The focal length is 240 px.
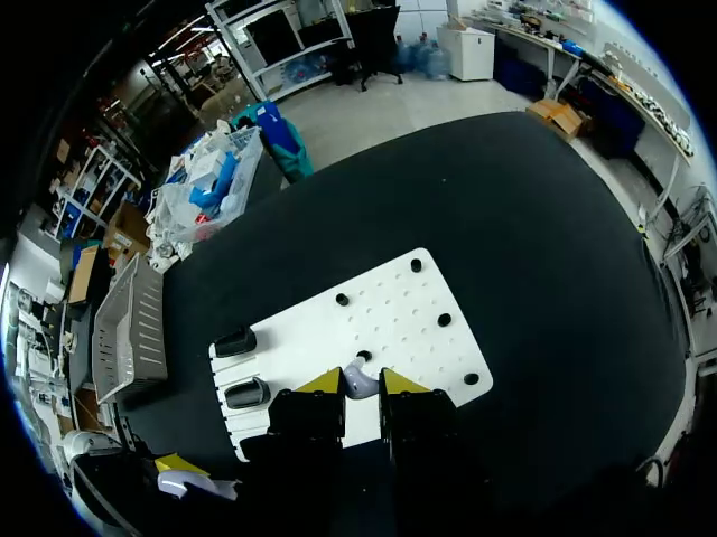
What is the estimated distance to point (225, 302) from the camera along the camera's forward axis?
11.31 inches

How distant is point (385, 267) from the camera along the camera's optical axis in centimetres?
24.1

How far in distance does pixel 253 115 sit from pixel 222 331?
3.931 feet

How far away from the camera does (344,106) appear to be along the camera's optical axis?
1.759 meters

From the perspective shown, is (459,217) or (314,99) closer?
(459,217)

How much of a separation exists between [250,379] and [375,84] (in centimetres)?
273.7

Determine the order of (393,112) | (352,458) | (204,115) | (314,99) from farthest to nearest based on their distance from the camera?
(204,115) → (314,99) → (393,112) → (352,458)

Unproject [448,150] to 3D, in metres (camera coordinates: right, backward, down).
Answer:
(0.125, -0.293, -0.192)

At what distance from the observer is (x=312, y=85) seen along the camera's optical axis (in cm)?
217.5

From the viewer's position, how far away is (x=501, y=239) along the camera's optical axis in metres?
0.229

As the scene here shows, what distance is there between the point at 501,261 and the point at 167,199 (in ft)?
3.545

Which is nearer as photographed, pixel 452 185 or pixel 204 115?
pixel 452 185

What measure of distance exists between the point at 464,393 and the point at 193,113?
5.569 meters

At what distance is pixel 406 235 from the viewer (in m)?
0.258

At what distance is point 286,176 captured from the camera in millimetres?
1150

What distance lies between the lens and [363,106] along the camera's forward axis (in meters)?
1.693

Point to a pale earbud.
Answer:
(359, 384)

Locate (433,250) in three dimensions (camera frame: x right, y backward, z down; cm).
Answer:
(7.4, -24.4, -3.3)
